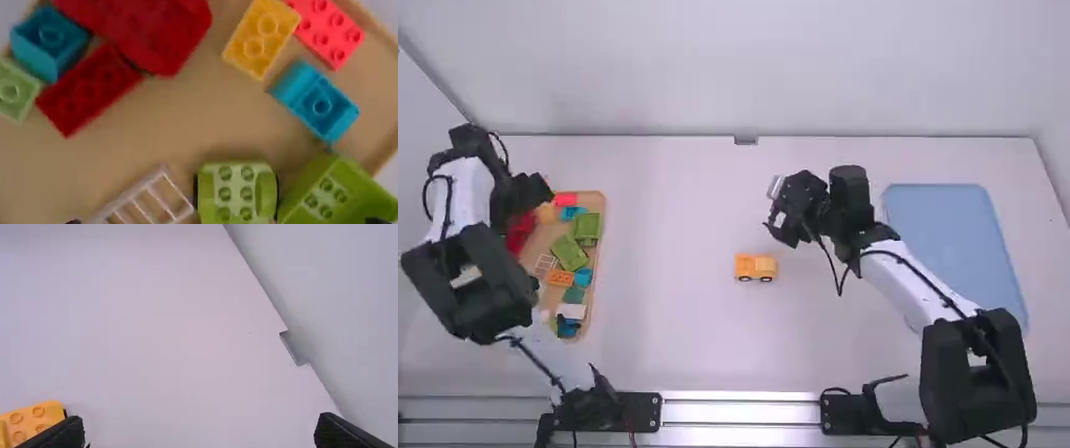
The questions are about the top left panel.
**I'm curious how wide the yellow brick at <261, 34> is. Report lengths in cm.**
3.2 centimetres

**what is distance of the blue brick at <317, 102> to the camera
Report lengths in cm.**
19.8 centimetres

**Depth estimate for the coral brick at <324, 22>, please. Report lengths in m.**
0.199 metres

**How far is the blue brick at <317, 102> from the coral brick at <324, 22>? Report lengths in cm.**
5.6 centimetres

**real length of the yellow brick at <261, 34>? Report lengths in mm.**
51 millimetres

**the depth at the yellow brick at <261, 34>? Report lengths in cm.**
18.6 centimetres

